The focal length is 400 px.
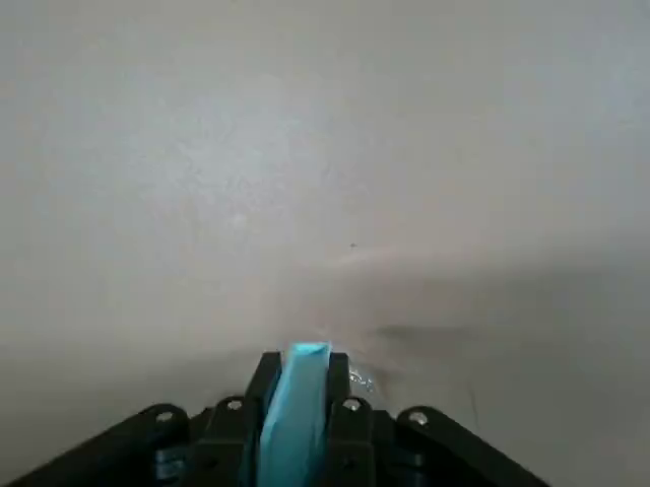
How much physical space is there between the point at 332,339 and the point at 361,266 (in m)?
0.052

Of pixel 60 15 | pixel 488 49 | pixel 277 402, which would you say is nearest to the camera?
pixel 277 402

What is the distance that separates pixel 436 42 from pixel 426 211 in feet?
0.341

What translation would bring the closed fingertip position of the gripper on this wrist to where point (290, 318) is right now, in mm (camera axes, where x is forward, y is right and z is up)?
(106, -15, 5)

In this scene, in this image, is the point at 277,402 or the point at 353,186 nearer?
the point at 277,402

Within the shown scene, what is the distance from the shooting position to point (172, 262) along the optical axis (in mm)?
268

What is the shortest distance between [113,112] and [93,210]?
6.9cm

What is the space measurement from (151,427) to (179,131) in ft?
0.693

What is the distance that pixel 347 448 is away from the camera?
84 mm

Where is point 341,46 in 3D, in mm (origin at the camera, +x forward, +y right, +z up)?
(246, 9, 128)

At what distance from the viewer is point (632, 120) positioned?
0.758 feet

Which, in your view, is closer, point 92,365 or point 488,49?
point 488,49

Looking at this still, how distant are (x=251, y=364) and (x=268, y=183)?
123 mm

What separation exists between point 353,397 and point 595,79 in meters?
0.239

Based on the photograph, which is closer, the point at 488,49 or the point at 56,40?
the point at 488,49

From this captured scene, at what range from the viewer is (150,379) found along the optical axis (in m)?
0.276

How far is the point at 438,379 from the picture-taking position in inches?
9.98

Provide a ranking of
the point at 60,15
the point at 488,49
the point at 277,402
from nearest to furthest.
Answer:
the point at 277,402 → the point at 488,49 → the point at 60,15

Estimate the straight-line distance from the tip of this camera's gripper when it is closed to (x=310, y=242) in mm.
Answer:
115

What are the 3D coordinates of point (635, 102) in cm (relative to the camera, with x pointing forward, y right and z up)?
(23.0, 18.2, 8.6)

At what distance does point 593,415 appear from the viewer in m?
0.245

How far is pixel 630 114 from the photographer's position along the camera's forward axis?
0.757ft

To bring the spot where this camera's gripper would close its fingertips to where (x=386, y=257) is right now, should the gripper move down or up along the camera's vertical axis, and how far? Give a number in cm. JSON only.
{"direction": "up", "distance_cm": 4.5}

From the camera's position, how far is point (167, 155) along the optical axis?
26.3 cm

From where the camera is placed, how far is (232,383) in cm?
26.9

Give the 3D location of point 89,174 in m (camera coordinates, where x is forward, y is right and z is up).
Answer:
(0.270, -0.164, 0.052)

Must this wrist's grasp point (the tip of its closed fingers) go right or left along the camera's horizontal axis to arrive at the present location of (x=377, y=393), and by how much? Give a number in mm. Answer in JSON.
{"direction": "right", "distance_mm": 41}
